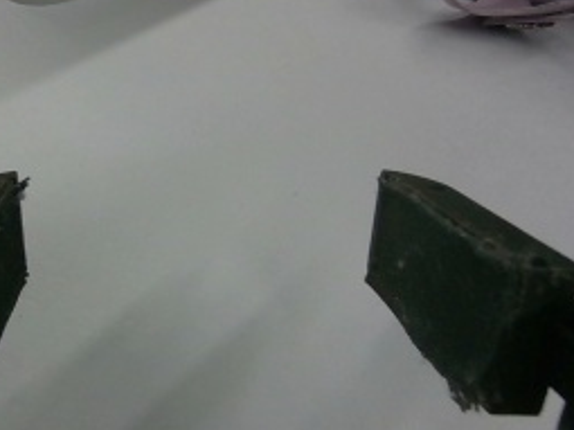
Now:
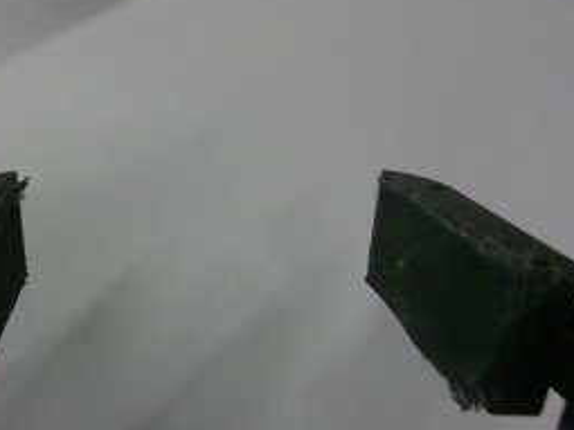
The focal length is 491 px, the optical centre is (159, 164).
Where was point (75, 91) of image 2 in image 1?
[82, 121]
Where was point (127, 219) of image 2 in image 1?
[129, 245]
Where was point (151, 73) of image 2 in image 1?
[156, 106]
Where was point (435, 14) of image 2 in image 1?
[427, 59]
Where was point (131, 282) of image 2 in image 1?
[131, 306]
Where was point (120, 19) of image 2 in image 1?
[127, 54]
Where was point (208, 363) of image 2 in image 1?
[204, 387]
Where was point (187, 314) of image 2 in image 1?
[185, 338]
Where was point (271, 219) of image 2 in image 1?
[268, 249]
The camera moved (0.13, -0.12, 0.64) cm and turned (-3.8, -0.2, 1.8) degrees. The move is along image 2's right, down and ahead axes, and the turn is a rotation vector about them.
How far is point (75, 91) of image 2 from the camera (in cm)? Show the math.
Match in image 1: (82, 121)
Lens distortion: small
Corrected for the turn = (82, 121) rotated by (3.8, 0.2, -1.8) degrees = (81, 90)
Disparity in x = 81 − 75 = 6 px, too small to triangulate
Depth ≈ 17.4 cm
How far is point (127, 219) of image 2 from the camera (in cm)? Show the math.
Match in image 1: (129, 245)
Lens distortion: small
Corrected for the turn = (129, 245) rotated by (3.8, 0.2, -1.8) degrees = (133, 213)
Disparity in x = 133 − 127 = 6 px, too small to triangulate
Depth ≈ 14.1 cm
